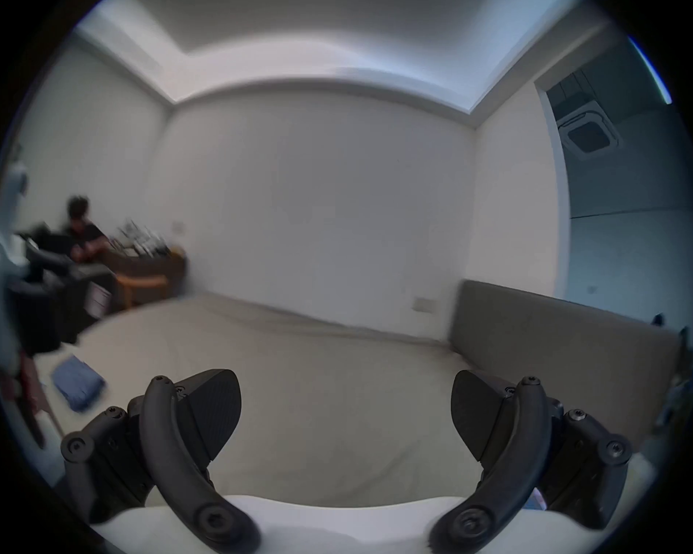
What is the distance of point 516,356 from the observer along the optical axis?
2.269ft

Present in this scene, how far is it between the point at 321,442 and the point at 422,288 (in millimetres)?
1234

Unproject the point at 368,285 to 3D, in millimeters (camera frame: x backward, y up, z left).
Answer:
(-1455, -58, -157)

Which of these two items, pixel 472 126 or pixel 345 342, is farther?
pixel 472 126

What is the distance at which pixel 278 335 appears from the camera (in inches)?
42.73

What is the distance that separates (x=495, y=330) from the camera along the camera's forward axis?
35.43 inches

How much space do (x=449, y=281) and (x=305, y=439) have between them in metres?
1.386

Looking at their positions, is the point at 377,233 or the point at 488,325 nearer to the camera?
the point at 488,325

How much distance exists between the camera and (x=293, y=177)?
1.399 meters

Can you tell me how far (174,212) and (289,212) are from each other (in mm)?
1212

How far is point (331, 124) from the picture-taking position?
134.9 centimetres

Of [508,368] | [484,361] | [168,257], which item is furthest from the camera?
[168,257]

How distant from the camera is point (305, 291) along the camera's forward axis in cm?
147.0

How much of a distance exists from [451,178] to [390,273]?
35.59 inches

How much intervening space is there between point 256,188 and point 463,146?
171.9cm

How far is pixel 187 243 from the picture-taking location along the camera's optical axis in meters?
1.470

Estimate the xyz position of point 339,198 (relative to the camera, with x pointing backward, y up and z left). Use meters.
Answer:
(-1.408, 0.557, 0.052)

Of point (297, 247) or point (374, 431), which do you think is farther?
point (297, 247)

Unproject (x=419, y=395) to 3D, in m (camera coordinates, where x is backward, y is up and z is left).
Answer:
(-0.737, -0.490, -0.304)

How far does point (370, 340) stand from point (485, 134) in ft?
6.036

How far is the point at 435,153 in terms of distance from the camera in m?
1.351

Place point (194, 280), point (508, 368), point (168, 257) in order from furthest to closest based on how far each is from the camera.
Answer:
point (194, 280), point (168, 257), point (508, 368)

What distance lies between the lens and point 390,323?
1.471 metres
